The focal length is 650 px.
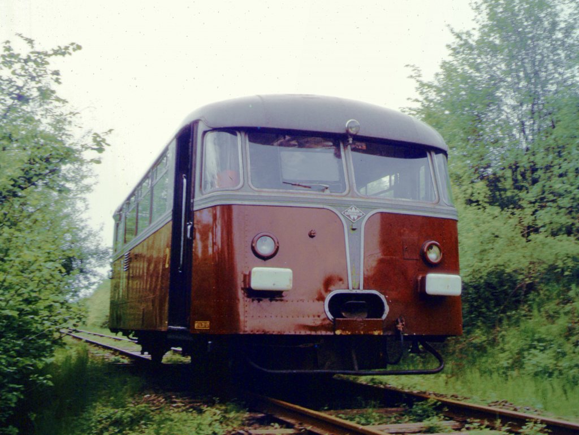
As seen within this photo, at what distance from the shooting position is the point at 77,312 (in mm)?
6855

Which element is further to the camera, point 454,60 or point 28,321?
point 454,60

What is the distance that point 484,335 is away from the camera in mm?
9094

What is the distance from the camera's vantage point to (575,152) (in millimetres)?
8617

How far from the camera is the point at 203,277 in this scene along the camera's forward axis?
19.2ft

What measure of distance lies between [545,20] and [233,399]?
330 inches

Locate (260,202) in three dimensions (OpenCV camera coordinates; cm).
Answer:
(-26, -13, 585)

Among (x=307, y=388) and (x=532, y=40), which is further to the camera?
(x=532, y=40)

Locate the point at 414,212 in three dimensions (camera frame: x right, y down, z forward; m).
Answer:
(1.22, -0.05, 6.36)

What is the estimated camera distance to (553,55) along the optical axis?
1082 centimetres

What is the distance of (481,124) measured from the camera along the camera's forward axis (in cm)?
1109

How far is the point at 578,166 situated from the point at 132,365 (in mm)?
8056

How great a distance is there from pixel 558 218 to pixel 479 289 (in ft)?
5.74

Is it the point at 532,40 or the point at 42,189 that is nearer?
the point at 42,189

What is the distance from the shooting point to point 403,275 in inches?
241

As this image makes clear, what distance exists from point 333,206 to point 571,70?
6.37 metres

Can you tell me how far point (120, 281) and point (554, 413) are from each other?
8.21 meters

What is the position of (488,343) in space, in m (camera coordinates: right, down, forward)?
(2.71, 1.71, 8.84)

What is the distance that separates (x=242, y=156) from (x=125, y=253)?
19.3ft

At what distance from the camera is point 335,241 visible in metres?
5.96

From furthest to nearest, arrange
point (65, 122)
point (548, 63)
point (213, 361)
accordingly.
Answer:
point (548, 63), point (65, 122), point (213, 361)

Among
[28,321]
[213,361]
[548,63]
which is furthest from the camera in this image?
[548,63]

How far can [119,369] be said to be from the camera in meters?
10.8
